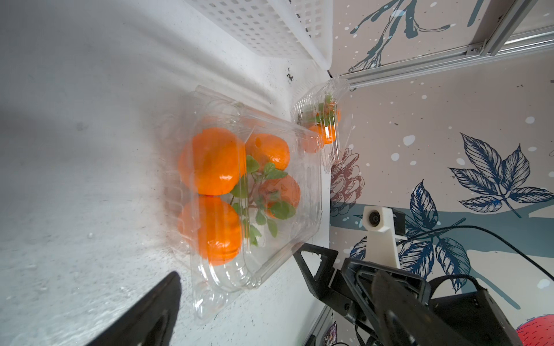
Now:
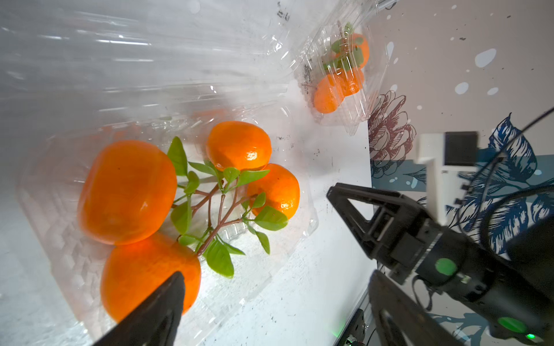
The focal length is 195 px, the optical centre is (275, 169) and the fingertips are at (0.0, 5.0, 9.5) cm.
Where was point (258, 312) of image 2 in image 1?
[244, 312]
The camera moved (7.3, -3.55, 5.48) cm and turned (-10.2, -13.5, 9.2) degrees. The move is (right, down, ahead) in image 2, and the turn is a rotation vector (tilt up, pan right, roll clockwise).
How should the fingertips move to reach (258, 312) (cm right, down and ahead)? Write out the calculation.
In image 1: (244, 312)
Lens distortion: small
Without the rotation = (244, 312) rotated by (10.2, 13.5, -9.2) degrees = (309, 264)
Disparity in x = 309 - 258 = 51 px
Pixels from centre = 309 - 275 = 34 px
Depth = (focal length × move right - pixels from centre × move ahead) / disparity = (195 × 7.3 - 34 × 5.48) / 51 = (1423.5 - 186.32) / 51 = 1237.18 / 51 = 24.3 cm
Right of the camera ≈ -2.1 cm
Down from the camera ≈ 16.8 cm
Offset = (right, down, depth) - fingertips = (-2.1, 16.8, 24.3) - (0.0, 5.0, 9.5) = (-2.1, 11.8, 14.8) cm
Would closing now pinch that exact spot? no
